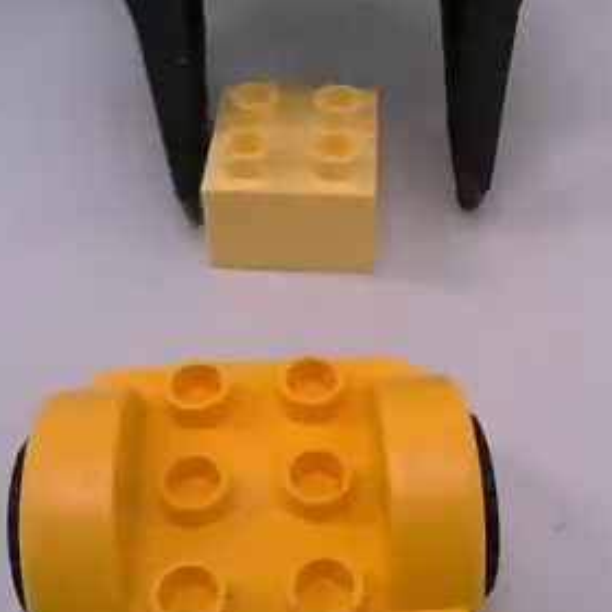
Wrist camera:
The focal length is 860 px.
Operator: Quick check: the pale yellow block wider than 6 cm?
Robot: no
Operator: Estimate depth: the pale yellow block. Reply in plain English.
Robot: The camera sees the pale yellow block at a depth of 16.3 cm.
